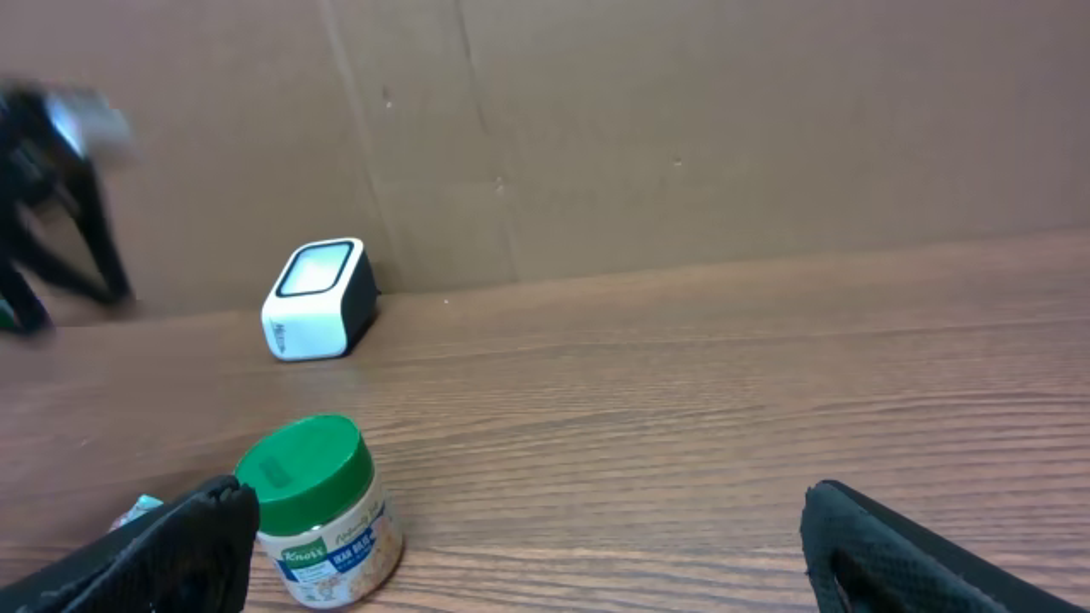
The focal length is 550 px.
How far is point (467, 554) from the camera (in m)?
0.316
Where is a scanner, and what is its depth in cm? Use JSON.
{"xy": [319, 298], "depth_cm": 55.2}
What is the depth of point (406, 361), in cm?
53.3
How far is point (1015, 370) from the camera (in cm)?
37.1
